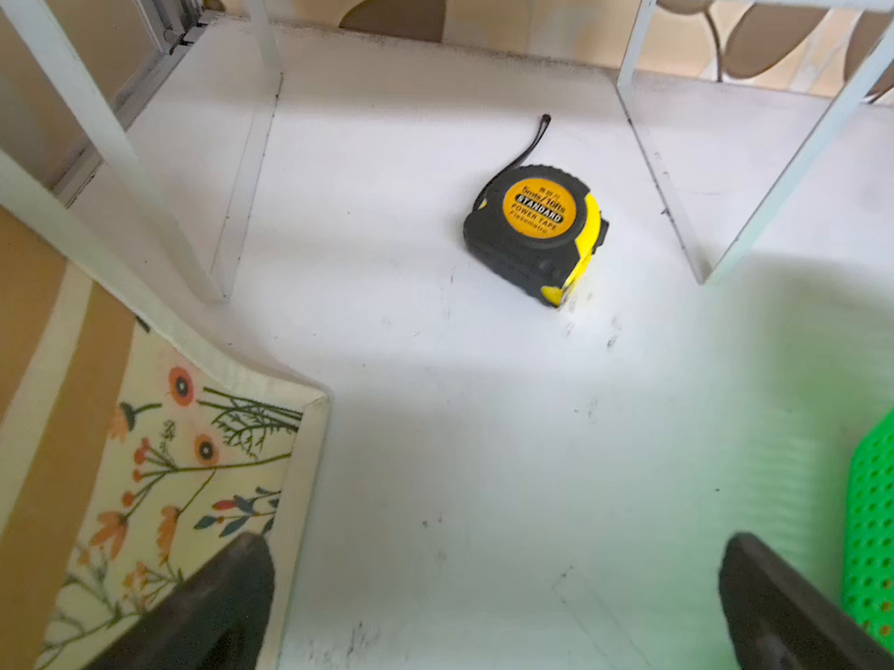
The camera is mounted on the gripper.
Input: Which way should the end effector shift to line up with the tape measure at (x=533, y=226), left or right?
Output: right
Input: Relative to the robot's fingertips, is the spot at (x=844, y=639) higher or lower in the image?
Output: lower
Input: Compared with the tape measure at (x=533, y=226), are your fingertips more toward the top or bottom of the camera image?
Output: bottom
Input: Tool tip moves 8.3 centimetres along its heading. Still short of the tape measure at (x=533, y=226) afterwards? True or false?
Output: true
